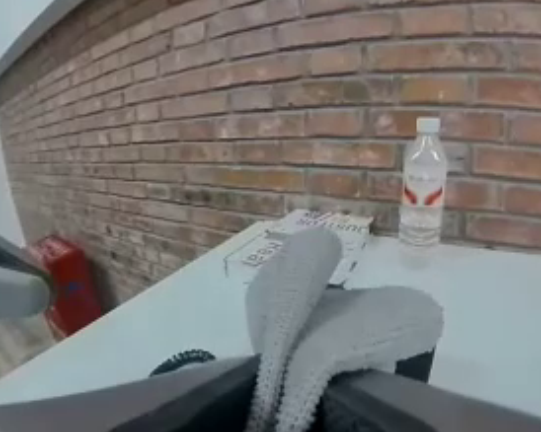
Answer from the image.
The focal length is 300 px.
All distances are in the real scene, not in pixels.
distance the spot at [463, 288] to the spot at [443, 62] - 36.5 centimetres
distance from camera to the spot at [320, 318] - 10.3 centimetres
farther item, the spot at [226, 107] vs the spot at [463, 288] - The spot at [226, 107]
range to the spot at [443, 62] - 42.1 centimetres
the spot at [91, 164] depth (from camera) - 105.4 centimetres
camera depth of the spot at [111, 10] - 76.8 centimetres
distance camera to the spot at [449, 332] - 30.4 centimetres
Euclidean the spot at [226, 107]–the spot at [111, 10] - 57.4 centimetres
